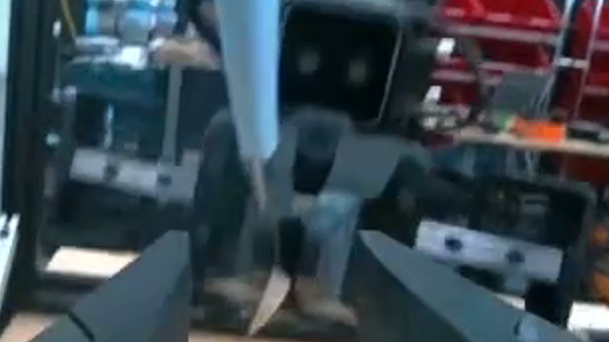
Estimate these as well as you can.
deeper object, the point at (105, 25) vs the point at (71, 327): the point at (105, 25)
deeper object, the point at (453, 175) vs the point at (119, 35): the point at (119, 35)
deeper object, the point at (537, 93) vs the point at (481, 247): the point at (537, 93)
the point at (377, 203) distance from the point at (481, 247): 5cm
distance between the point at (105, 25) and the point at (537, 93): 252cm
the point at (377, 203) z-depth: 21cm
